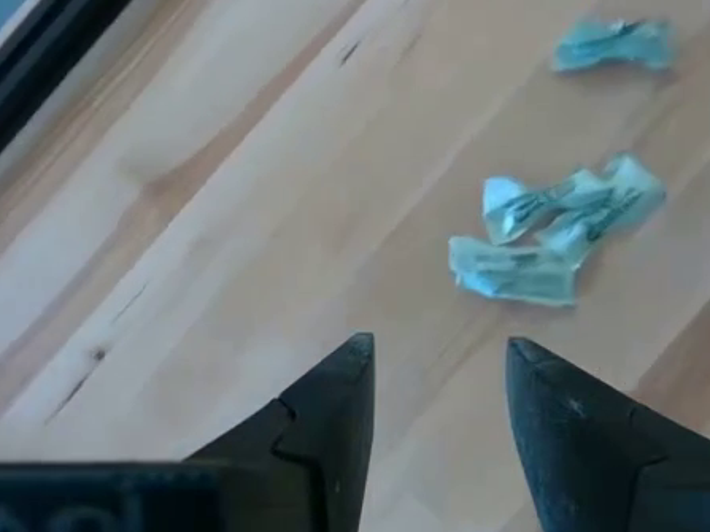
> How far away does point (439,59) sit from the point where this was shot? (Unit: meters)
0.256
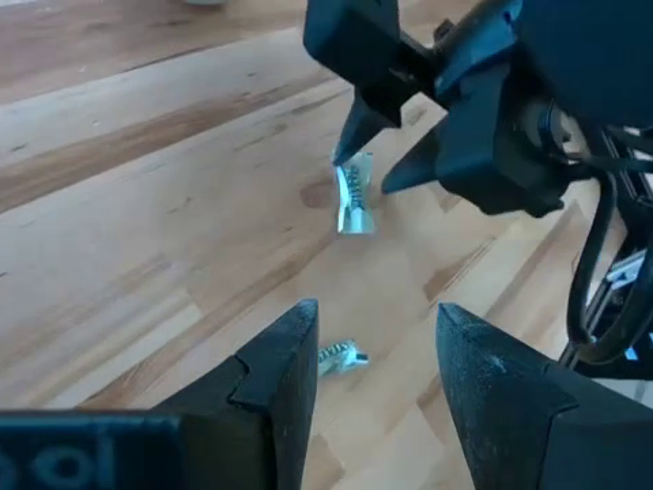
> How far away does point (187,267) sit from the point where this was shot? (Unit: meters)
0.235
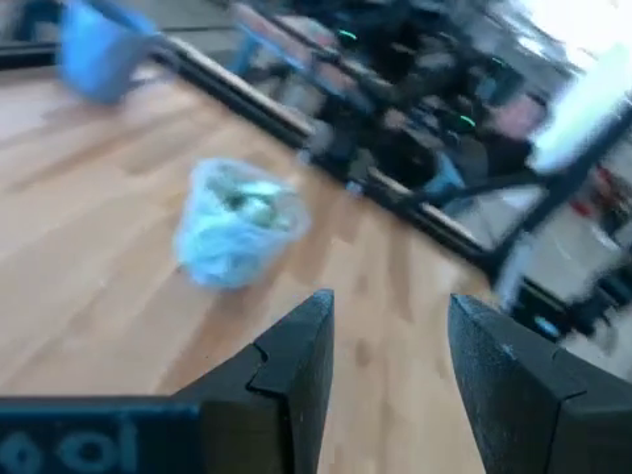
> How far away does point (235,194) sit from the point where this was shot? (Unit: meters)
0.380
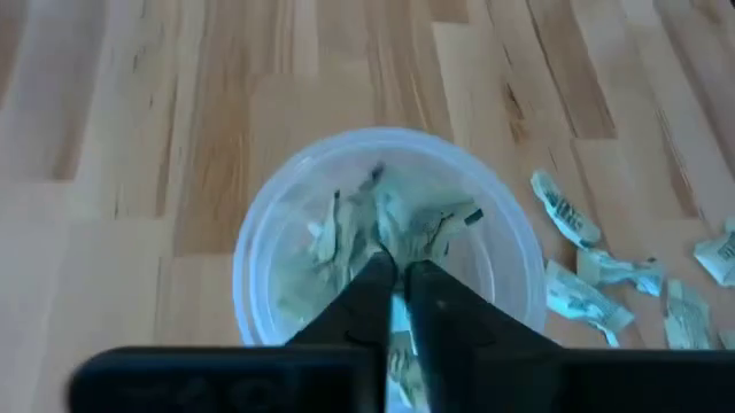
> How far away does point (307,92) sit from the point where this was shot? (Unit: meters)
0.244
